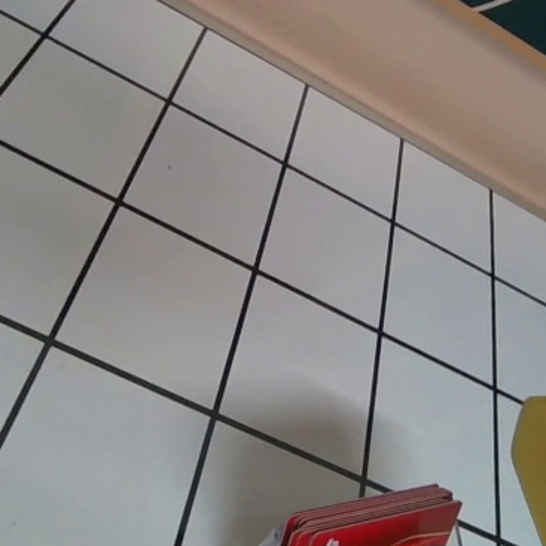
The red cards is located 8.1 inches from the end effector's fingertips.
